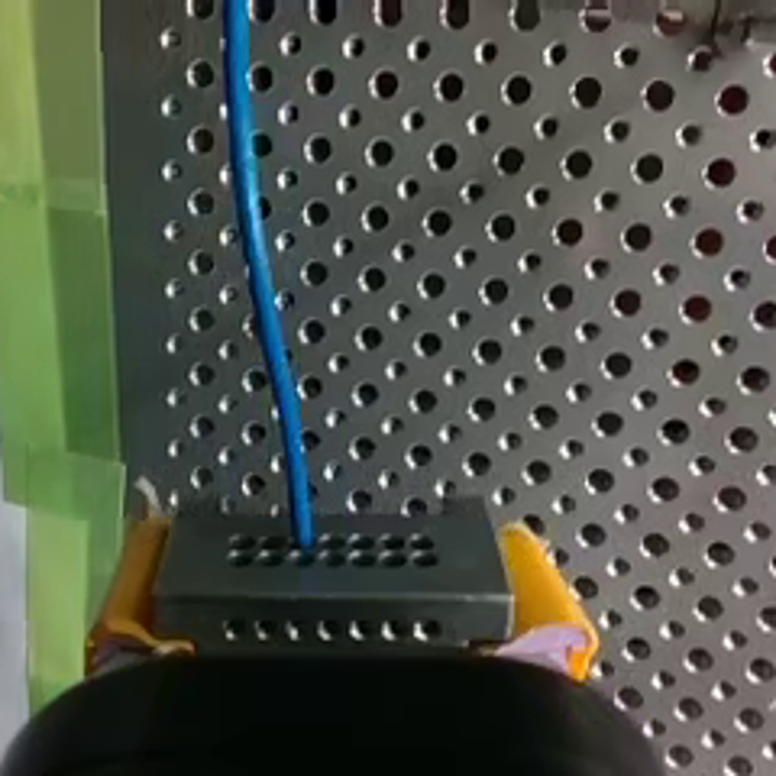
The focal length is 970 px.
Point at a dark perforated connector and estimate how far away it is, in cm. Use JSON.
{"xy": [331, 567], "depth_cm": 11.3}
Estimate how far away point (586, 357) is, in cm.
31.0
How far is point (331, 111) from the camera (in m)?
0.30
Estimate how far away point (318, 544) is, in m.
0.12
